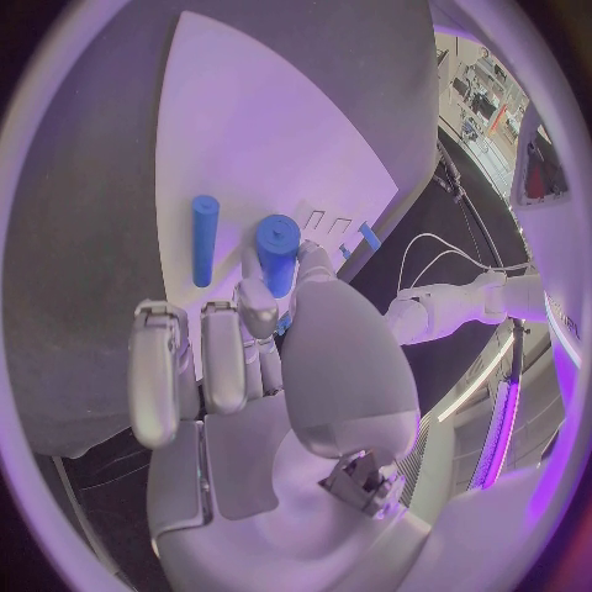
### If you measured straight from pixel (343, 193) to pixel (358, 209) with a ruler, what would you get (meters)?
0.067

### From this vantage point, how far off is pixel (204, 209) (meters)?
0.072

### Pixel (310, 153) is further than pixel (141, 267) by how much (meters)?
0.024

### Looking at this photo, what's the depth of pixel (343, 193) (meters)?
0.166

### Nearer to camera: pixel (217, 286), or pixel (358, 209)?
pixel (217, 286)

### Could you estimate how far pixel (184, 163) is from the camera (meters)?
0.059

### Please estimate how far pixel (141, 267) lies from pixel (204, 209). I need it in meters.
0.054

